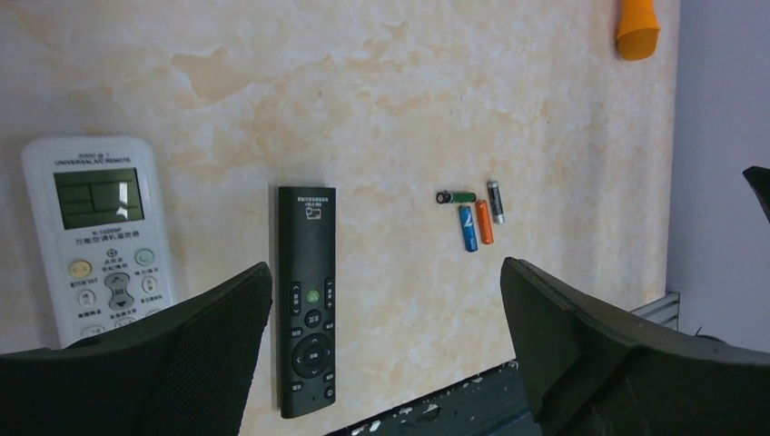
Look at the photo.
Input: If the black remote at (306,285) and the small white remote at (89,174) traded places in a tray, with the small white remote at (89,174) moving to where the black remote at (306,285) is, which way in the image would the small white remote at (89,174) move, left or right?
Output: right
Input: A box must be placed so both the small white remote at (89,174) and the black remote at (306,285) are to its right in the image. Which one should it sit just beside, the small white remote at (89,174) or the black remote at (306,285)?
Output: the small white remote
